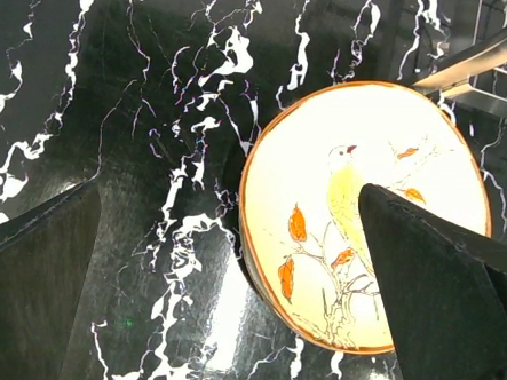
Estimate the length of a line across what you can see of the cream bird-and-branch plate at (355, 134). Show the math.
Actual size ≈ 19.8 cm
Edges: (271, 304), (439, 110)
Size in pixels = √((439 - 271)² + (304 - 110)²) = 257 px
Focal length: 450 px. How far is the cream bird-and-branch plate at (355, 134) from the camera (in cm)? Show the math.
Distance = focal length · actual size / size in pixels = 450 · 19.8 / 257 = 34.7 cm
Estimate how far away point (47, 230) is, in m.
0.107
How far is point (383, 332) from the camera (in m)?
0.327
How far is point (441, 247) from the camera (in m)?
0.094
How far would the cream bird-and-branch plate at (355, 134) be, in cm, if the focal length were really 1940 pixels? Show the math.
Distance = focal length · actual size / size in pixels = 1940 · 19.8 / 257 = 149.5 cm
